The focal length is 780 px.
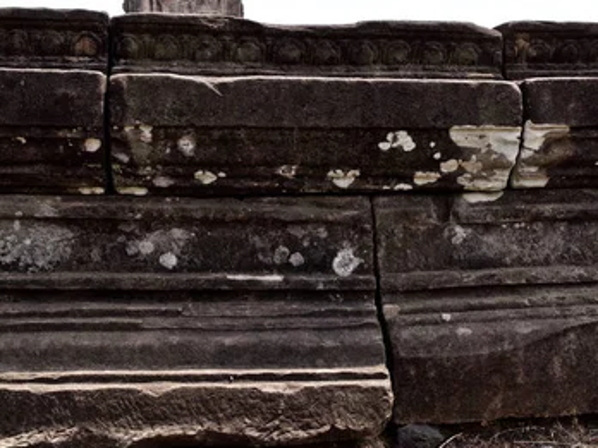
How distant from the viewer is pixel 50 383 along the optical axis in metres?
2.03

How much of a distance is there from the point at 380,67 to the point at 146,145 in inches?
29.5

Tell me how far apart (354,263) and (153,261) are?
23.3 inches

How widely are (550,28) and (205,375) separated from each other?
152 centimetres

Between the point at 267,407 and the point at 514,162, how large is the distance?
3.38ft

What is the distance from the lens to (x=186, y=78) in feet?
7.14

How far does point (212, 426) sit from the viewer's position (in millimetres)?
2028

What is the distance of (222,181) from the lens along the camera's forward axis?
7.40 feet

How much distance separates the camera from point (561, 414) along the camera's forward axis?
228 centimetres

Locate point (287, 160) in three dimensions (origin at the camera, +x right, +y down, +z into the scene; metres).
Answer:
(-0.03, -0.18, 2.24)

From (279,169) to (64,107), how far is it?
62 centimetres

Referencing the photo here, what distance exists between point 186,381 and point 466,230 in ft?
3.14

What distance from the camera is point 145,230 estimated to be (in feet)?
7.51

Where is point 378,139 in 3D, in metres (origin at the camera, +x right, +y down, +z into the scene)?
(0.23, -0.25, 2.26)

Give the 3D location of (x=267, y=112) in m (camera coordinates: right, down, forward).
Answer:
(-0.09, -0.32, 2.20)

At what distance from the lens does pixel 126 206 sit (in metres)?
2.26

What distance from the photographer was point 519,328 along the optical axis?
226 centimetres

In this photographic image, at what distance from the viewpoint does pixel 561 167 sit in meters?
2.38
